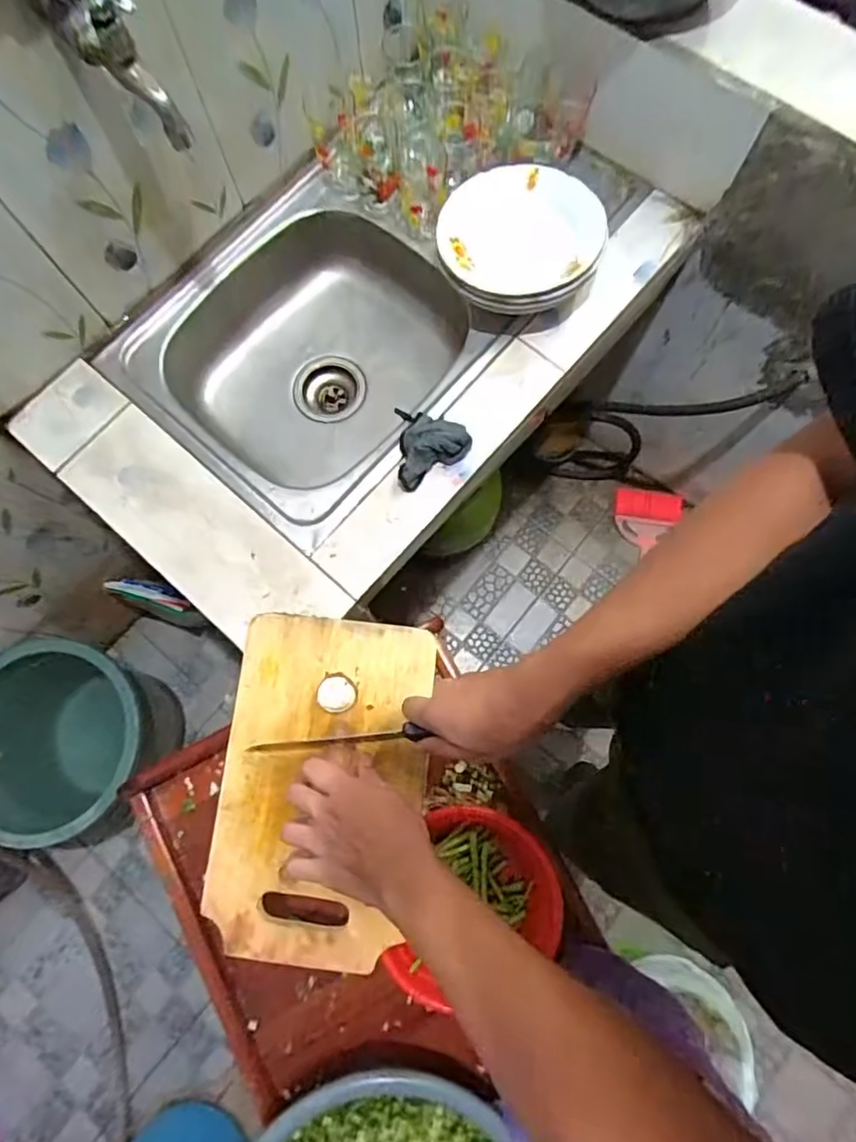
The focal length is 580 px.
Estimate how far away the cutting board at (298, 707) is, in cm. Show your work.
Edges: (348, 620), (293, 966)
Real span ≈ 31.5 cm
Apparent span = sqrt((348 - 293)^2 + (966 - 620)^2) = 350 px
Distance from the camera = focal length * real span / apparent span = 580 * 31.5 / 350 = 52.2 cm
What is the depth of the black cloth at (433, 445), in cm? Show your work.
Edges: (407, 412), (407, 492)
Real span ≈ 9.7 cm
Apparent span = 492 - 412 = 80 px
Distance from the camera = focal length * real span / apparent span = 580 * 9.7 / 80 = 70.3 cm
